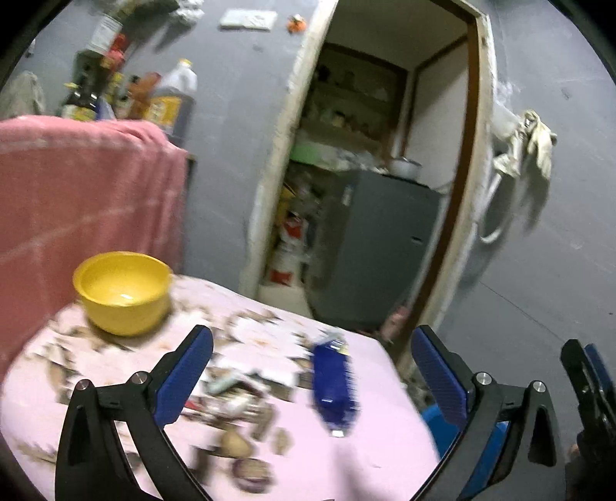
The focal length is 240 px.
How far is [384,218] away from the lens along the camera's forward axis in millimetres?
1069

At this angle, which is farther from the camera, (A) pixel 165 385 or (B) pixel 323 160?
(B) pixel 323 160

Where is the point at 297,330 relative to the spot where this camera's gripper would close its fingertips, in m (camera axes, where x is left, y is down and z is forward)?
(0.016, 0.060, 0.182)

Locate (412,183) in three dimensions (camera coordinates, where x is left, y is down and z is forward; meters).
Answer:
(-0.503, -0.376, 1.039)

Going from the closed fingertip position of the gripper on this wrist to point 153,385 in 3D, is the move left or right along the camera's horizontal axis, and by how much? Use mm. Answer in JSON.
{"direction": "left", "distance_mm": 52}

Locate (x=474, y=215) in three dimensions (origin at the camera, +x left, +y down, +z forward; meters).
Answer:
(-0.616, -0.167, 0.716)

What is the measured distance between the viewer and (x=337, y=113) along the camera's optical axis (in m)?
1.697

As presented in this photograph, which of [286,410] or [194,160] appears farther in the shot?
[194,160]

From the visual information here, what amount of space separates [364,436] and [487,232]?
34.33 inches

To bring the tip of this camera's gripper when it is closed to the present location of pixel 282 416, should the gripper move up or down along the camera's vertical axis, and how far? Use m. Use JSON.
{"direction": "down", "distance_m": 0.117}

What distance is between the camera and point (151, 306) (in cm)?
21.6

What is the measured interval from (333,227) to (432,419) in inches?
40.51

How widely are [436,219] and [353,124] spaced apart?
1.155 meters

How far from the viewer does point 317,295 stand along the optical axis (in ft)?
4.272

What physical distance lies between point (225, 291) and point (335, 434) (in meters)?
0.264

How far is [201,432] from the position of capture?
0.501ft

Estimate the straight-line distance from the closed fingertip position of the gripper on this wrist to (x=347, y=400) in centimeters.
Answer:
12.2

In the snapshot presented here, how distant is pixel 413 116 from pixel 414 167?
2.555 ft

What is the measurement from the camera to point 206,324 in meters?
0.271

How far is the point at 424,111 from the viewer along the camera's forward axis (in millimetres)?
1348

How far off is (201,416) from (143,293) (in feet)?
0.673

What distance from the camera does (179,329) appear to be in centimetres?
25.7

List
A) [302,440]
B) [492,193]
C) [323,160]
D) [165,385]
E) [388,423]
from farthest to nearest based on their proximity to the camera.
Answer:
[323,160], [492,193], [388,423], [302,440], [165,385]

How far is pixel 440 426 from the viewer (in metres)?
0.336

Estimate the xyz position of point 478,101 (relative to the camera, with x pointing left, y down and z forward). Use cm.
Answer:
(-69.9, -65.4, 62.1)

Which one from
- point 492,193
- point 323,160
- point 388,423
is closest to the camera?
point 388,423

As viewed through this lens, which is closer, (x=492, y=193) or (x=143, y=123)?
(x=143, y=123)
